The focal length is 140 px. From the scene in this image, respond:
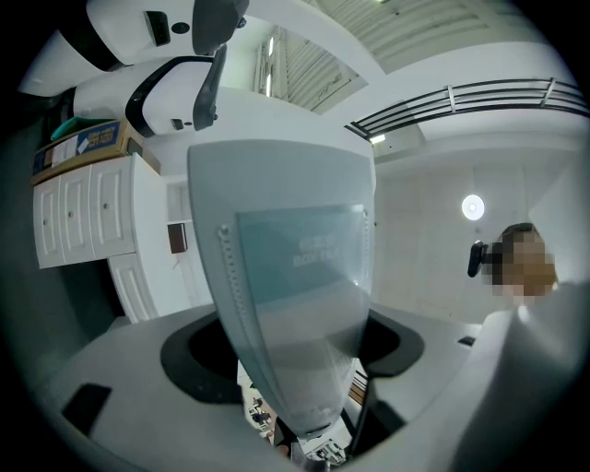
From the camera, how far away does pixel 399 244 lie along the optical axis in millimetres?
3055

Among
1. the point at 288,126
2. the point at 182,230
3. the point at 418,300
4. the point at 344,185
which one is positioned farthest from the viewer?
the point at 418,300

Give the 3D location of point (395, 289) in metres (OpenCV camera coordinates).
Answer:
(2.713, 1.487, 3.178)

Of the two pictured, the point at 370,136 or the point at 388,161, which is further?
the point at 388,161

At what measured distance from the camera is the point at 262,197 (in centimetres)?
5.4

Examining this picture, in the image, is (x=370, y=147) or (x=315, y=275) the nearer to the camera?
(x=315, y=275)

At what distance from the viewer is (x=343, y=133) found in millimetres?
1752

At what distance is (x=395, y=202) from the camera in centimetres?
304.8

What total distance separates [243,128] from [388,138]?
138.91 inches

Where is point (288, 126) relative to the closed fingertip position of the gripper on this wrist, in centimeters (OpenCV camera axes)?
(-9.4, -120.7, 114.5)

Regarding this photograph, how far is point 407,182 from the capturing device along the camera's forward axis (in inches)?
105.66

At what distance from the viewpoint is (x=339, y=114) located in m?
1.43

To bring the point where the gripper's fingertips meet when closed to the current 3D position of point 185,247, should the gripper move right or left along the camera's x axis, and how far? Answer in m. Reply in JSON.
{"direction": "left", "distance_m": 0.784}

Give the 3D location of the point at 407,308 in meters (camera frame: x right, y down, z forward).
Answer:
(2.969, 1.961, 2.899)

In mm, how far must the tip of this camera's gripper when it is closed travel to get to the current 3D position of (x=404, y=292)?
4297

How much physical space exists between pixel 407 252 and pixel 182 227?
162.55 inches

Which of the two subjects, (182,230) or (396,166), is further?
(396,166)

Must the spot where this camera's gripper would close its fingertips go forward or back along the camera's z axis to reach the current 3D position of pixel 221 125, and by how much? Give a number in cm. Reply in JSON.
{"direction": "forward", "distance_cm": 80.7}

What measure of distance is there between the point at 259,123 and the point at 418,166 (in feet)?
11.42

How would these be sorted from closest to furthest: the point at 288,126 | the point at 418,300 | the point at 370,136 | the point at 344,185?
the point at 344,185, the point at 288,126, the point at 370,136, the point at 418,300

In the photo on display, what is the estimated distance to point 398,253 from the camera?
121.79 inches

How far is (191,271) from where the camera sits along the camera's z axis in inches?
36.44

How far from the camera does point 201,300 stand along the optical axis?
98.3 cm

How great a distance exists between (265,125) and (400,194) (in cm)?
337.0

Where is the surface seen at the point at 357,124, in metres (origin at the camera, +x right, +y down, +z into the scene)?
(0.986, -1.792, 1.797)

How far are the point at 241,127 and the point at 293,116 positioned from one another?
643 mm

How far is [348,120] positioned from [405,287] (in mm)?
3905
